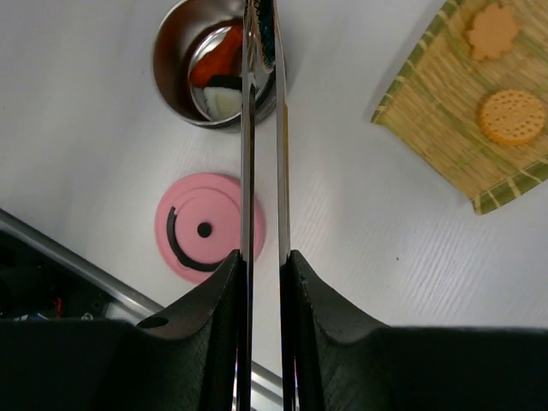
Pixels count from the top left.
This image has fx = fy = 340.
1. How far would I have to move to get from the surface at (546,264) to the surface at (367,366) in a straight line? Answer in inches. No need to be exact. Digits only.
14
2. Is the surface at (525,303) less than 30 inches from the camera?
Yes.
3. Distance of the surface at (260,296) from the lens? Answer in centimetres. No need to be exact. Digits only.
37
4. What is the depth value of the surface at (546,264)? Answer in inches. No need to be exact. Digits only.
12
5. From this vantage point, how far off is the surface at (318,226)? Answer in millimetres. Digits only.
345
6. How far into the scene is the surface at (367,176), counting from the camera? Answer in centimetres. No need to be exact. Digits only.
33
